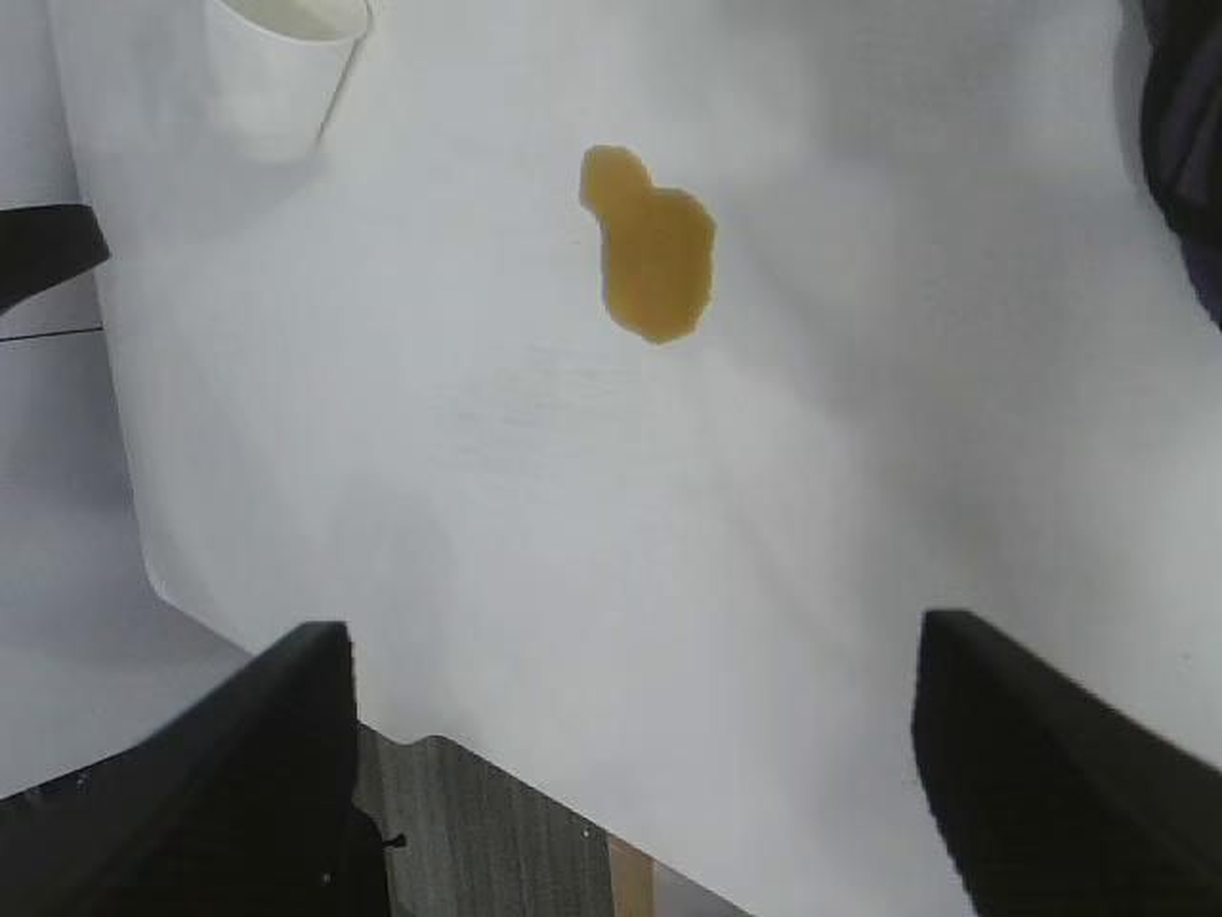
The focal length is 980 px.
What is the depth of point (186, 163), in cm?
58.1
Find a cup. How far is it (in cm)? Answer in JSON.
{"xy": [289, 65], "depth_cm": 48.9}
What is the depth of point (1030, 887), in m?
0.094
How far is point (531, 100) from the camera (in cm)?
38.3
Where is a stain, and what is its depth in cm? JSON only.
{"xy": [652, 243], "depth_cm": 35.4}
